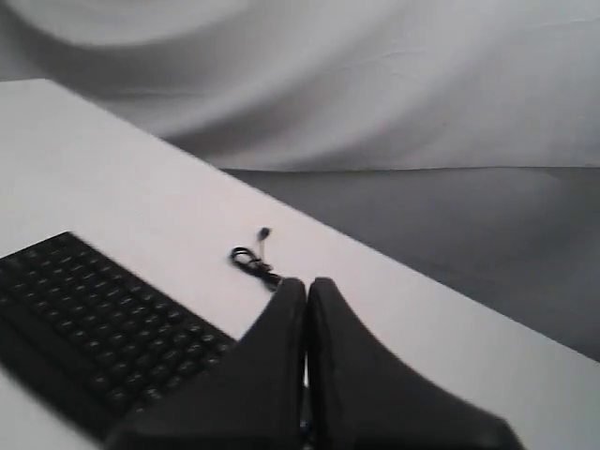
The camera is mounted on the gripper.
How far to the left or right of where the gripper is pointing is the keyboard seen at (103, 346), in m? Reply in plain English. The side offset from the fingertips to the keyboard seen at (103, 346) works out to 0.178 m left.
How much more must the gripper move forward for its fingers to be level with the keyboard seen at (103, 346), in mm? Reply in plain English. Looking down the gripper's axis, the fingertips are behind the keyboard seen at (103, 346) by 256 mm.
